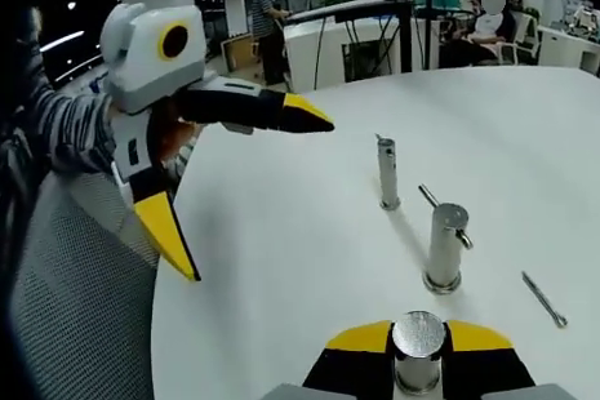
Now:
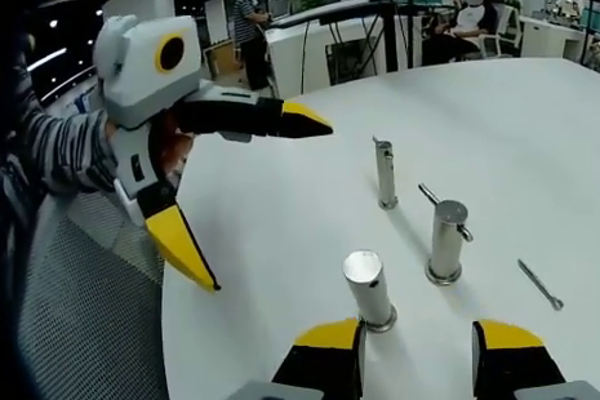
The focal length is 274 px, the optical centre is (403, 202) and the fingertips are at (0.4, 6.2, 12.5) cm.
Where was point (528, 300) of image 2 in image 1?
[529, 315]
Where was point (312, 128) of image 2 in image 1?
[313, 123]
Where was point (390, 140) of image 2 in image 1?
[392, 137]
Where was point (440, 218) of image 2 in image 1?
[439, 222]
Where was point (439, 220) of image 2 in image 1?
[437, 223]
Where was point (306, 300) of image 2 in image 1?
[297, 297]
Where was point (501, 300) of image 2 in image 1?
[500, 313]
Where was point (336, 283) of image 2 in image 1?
[330, 284]
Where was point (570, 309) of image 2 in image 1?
[574, 326]
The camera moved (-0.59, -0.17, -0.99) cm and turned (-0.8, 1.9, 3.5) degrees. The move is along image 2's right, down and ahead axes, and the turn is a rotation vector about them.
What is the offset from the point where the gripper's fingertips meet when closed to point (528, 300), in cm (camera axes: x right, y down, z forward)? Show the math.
In image 1: (529, 315)
Lens distortion: too large to triangulate
Depth by eye ≈ 17.4 cm
Right of the camera ≈ 8.9 cm
Down from the camera ≈ 7.0 cm
Offset = (right, down, depth) - fingertips = (8.9, 7.0, 17.4) - (0.4, 6.2, 12.5) = (8.5, 0.8, 4.9) cm
Is that point where the fingertips would close? no
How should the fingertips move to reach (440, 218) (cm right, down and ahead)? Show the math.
In image 1: (439, 222)
Lens distortion: small
Corrected for the turn = (439, 222) rotated by (0.8, -1.9, -3.5) degrees = (431, 216)
Disparity in x = 431 - 440 = -9 px, too small to triangulate
Depth by eye ≈ 15.1 cm
Right of the camera = (x - centre x) * depth / focal length = (440 - 403) * 15.1 / 274 = 2.0 cm
Down from the camera = (y - centre y) * depth / focal length = (218 - 202) * 15.1 / 274 = 0.9 cm
Offset = (right, down, depth) - fingertips = (2.0, 0.9, 15.1) - (0.4, 6.2, 12.5) = (1.6, -5.3, 2.6) cm
Is that point where the fingertips would close? no
